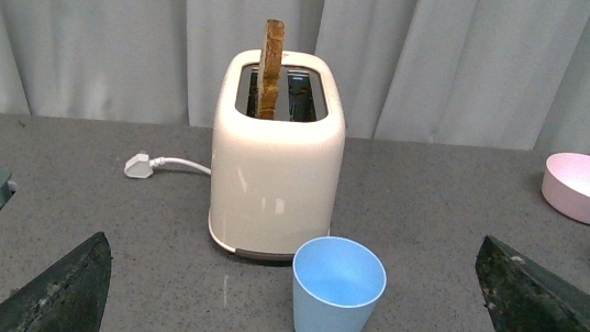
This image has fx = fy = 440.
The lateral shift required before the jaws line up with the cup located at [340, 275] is 0.076 meters to the right.
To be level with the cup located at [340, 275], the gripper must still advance 0.229 meters.
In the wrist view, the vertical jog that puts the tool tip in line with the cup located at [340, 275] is 0.222 meters down.
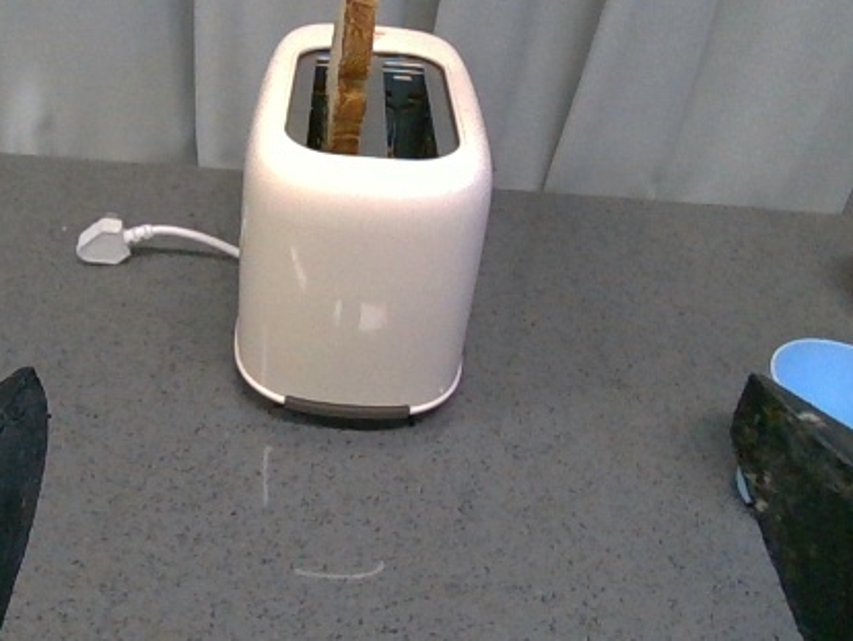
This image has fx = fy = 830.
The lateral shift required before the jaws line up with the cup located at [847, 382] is 0.281 meters to the right.
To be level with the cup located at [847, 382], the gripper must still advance 0.265 meters.
